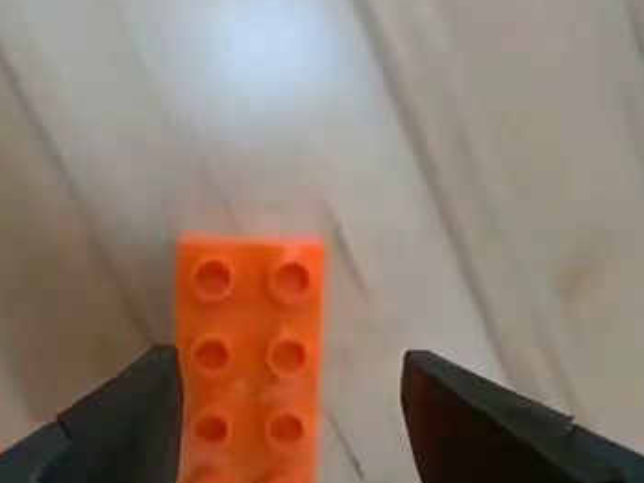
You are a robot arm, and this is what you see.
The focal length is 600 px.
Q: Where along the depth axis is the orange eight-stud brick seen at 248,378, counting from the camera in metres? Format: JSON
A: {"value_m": 0.123}
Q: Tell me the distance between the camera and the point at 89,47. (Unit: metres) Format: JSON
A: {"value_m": 0.133}
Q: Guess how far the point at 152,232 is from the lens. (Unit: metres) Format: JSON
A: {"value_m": 0.138}
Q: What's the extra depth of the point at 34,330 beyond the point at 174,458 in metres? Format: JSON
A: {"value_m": 0.034}
